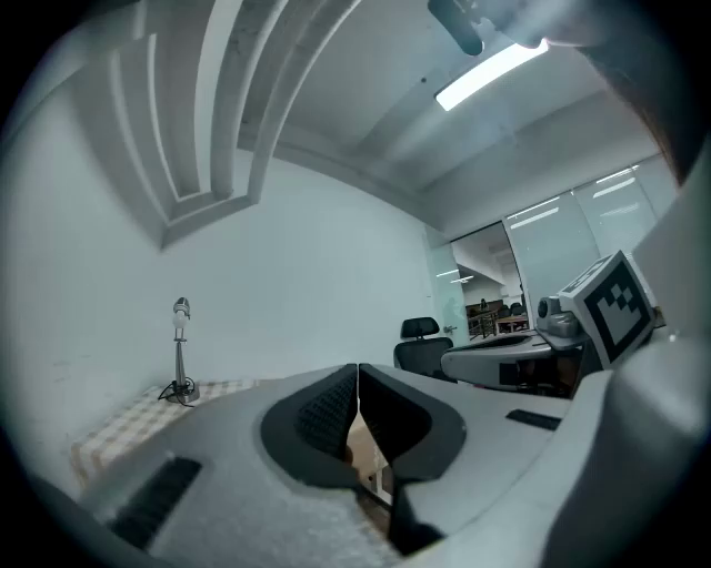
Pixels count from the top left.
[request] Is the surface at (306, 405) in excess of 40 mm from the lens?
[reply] Yep.
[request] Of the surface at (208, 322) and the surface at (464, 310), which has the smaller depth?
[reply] The surface at (208, 322).
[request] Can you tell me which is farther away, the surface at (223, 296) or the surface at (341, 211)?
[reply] The surface at (341, 211).
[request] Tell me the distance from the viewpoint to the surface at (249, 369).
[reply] 759 mm.
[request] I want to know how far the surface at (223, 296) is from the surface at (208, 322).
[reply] 161 mm.
